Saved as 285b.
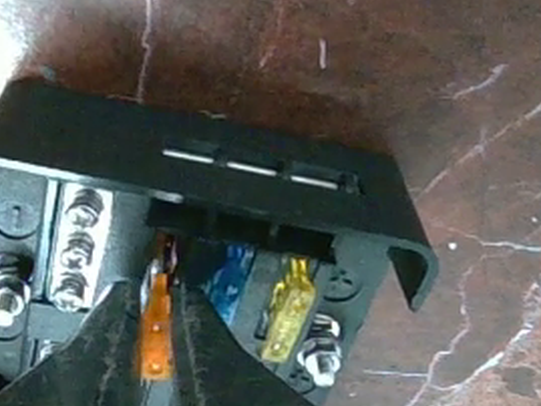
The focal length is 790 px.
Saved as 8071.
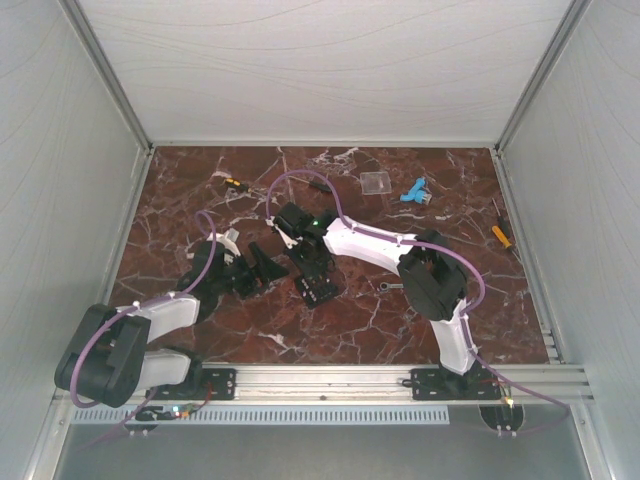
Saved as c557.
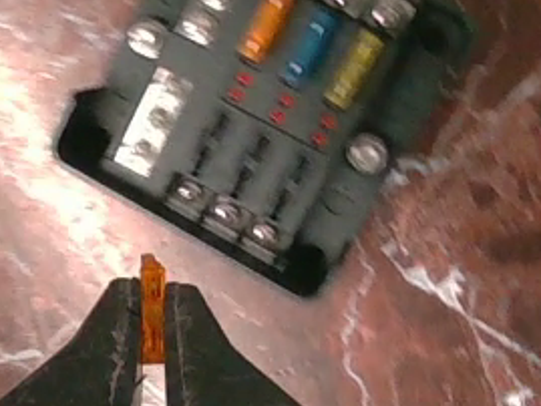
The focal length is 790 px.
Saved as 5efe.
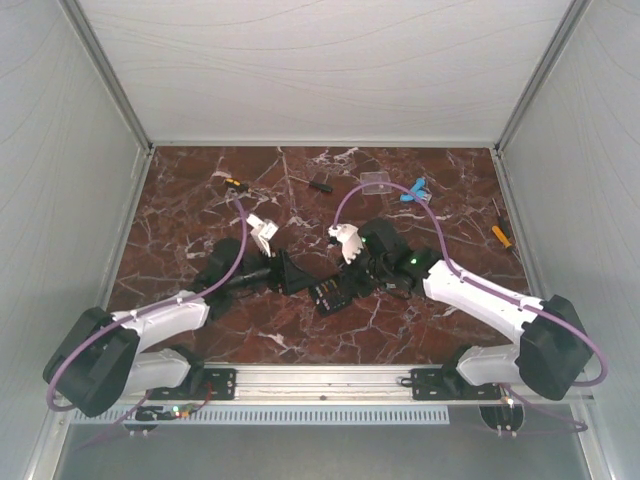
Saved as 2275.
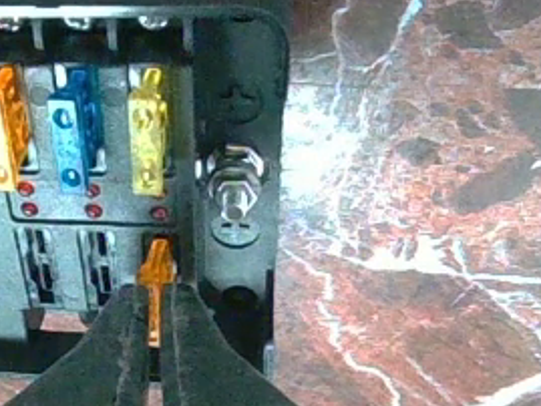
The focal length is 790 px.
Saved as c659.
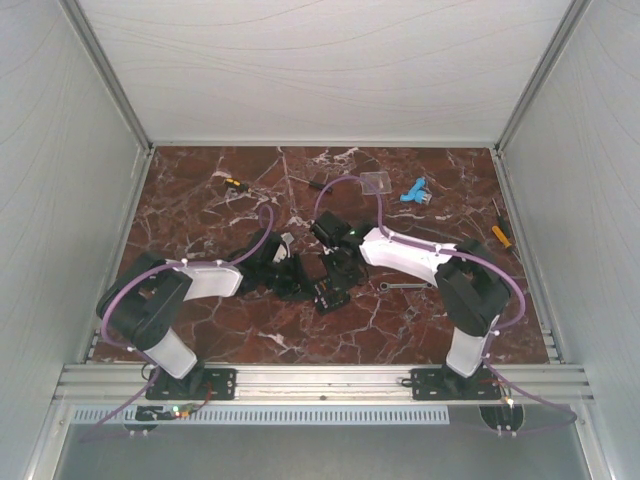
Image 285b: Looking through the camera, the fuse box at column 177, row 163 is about 0.143 m away.
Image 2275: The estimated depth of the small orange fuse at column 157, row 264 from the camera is 0.147 m.
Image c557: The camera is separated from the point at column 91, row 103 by 0.226 m.
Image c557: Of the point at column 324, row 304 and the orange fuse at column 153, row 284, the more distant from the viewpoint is the point at column 324, row 304.
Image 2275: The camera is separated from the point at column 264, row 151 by 0.147 m.
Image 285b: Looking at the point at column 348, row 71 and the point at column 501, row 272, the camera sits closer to the point at column 348, row 71.
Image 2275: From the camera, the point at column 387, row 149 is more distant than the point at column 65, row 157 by 0.033 m.
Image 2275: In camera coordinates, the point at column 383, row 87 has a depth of 0.156 m.
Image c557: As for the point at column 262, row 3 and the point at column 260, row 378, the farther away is the point at column 262, row 3.
